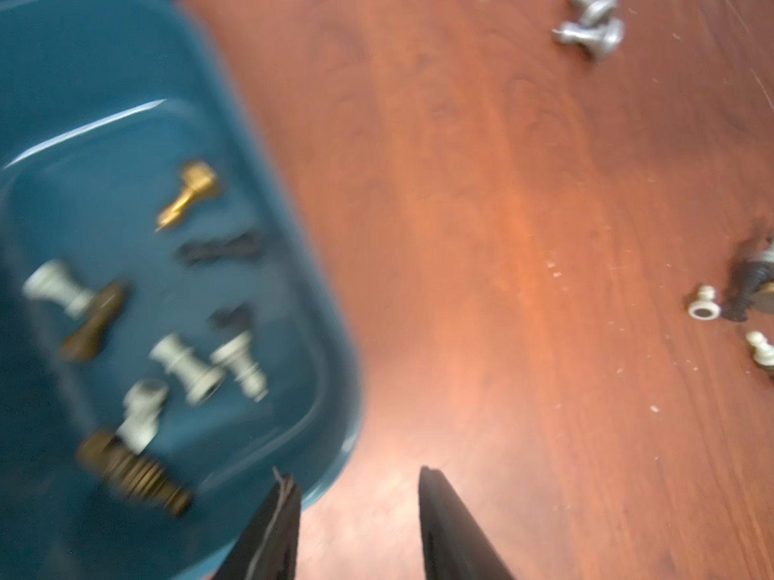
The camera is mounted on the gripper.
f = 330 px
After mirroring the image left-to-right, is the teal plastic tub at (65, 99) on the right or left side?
right
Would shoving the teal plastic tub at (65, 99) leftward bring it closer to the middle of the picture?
no
